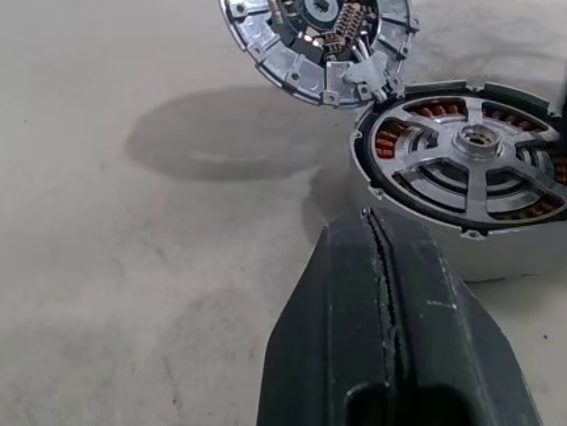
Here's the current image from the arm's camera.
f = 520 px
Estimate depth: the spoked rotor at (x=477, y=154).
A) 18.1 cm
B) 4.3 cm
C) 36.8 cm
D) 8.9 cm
A
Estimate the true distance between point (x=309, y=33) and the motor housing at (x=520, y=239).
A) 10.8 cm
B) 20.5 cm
A
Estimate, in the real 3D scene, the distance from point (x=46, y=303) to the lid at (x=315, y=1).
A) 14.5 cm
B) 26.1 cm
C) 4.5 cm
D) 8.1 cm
A
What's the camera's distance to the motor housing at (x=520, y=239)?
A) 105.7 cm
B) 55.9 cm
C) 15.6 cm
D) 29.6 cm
C
